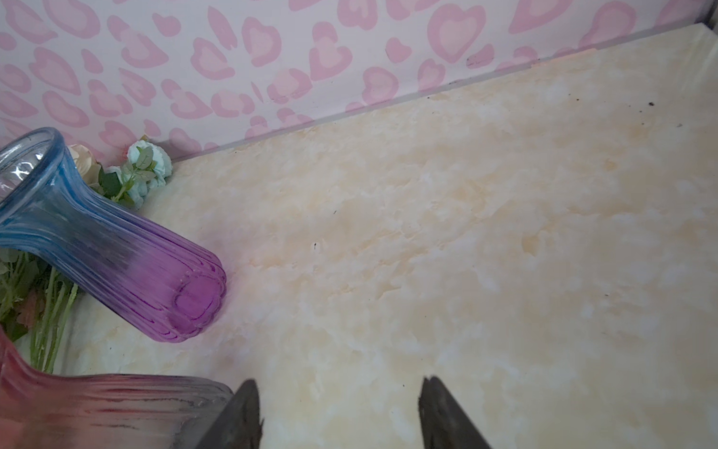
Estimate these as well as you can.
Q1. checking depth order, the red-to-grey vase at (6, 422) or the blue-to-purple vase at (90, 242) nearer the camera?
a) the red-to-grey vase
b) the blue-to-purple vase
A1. a) the red-to-grey vase

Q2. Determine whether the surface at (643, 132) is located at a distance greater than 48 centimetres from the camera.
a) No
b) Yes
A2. a) No

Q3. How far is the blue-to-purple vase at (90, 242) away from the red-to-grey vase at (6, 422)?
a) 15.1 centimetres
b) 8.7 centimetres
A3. a) 15.1 centimetres

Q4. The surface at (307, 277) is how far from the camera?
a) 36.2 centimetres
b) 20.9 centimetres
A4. a) 36.2 centimetres

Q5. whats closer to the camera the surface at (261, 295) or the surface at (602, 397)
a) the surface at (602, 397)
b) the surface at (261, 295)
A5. a) the surface at (602, 397)

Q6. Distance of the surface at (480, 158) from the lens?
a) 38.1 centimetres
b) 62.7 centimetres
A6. a) 38.1 centimetres

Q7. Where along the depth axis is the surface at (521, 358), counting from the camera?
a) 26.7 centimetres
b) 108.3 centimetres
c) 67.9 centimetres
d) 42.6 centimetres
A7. a) 26.7 centimetres

